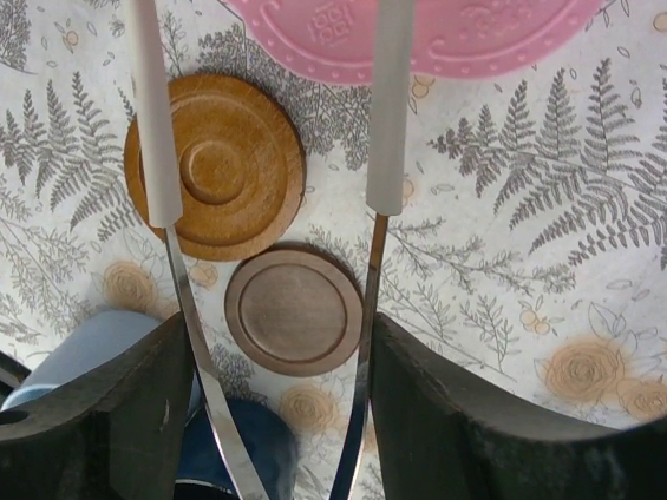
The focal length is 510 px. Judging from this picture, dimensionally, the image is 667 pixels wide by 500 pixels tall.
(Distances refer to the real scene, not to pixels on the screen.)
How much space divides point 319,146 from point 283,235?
0.057 metres

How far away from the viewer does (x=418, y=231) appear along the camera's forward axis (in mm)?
298

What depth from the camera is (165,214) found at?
0.124m

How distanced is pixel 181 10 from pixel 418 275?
0.201 m

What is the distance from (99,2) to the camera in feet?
0.909

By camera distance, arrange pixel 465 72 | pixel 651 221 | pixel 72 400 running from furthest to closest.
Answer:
pixel 651 221 > pixel 465 72 > pixel 72 400

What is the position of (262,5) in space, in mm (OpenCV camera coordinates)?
(-36, -123, 256)

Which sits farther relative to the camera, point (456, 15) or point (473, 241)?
point (473, 241)

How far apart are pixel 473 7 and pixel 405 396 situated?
0.215 m

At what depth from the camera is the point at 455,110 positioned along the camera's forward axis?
10.83 inches

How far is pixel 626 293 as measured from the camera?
296 millimetres

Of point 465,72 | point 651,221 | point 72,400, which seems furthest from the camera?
point 651,221

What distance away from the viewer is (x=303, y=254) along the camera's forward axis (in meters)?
0.304

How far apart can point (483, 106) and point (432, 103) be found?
0.026m

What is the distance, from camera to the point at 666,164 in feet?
0.893

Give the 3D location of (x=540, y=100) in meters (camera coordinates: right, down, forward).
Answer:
(0.103, -0.075, 0.269)

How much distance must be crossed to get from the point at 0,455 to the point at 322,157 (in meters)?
0.257

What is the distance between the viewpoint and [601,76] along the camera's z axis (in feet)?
0.862

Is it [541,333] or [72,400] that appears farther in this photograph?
[541,333]

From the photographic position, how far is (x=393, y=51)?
11.5 centimetres

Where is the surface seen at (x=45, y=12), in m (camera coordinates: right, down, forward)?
(-0.168, -0.139, 0.282)

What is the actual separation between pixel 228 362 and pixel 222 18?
8.47 inches
